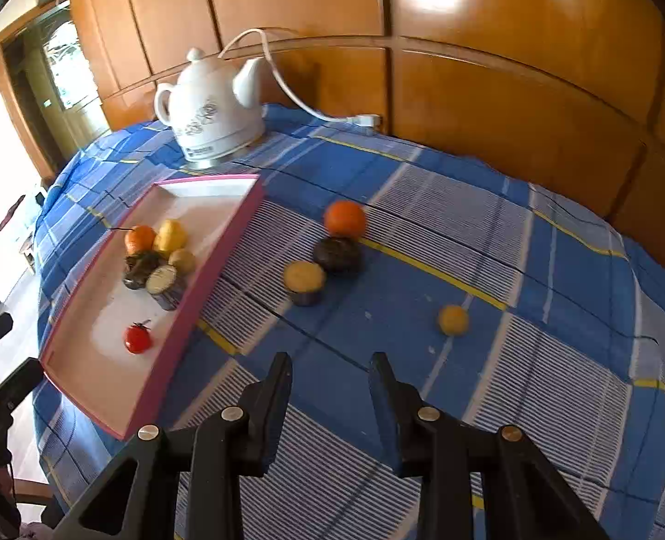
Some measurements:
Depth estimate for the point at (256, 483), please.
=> 14.7 centimetres.
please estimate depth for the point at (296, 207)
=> 31.3 centimetres.
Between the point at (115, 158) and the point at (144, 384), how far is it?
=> 75.9 centimetres.
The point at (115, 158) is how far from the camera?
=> 58.7 centimetres.
